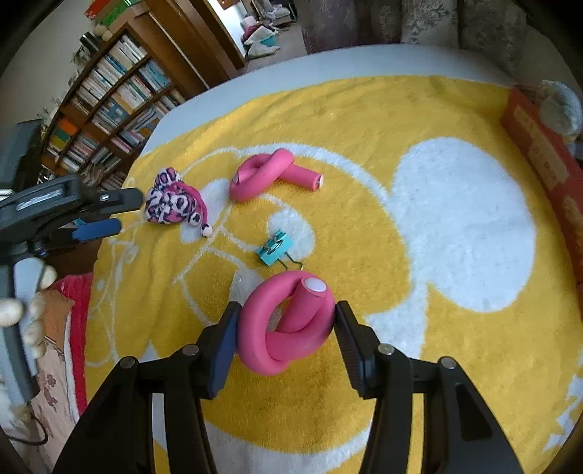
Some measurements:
between the spot at pixel column 306, row 435 and the fluffy yellow blanket located at column 364, row 109 which is further from camera
Answer in a sentence. I think the fluffy yellow blanket located at column 364, row 109.
Check: the knotted pink foam roller located at column 288, row 325 nearer than 6 cm to camera? Yes or no? no
From the knotted pink foam roller located at column 288, row 325, how far is the fluffy yellow blanket located at column 364, row 109? Tell me briefly. Around 22.4 cm.
Tell me if the spot at pixel column 149, row 315 is farther away than the spot at pixel column 458, row 308. Yes or no? yes
Checking: how far is the spot at pixel column 440, row 201 from my camera right now? Tell me briefly. 13.8 cm from the camera.
what is distance of the spot at pixel column 295, row 405 to the camera
Tell me briefly. Somewhere near 12.0 cm.
Which is nearer to us in this shot, the spot at pixel column 463, row 323 or the spot at pixel column 310, row 68? Answer in a sentence. The spot at pixel column 463, row 323 is closest.
Estimate how far the spot at pixel column 149, row 315 lies from the spot at pixel column 310, row 68 in the physical scene. Answer in a sentence. The distance is about 41.4 cm.
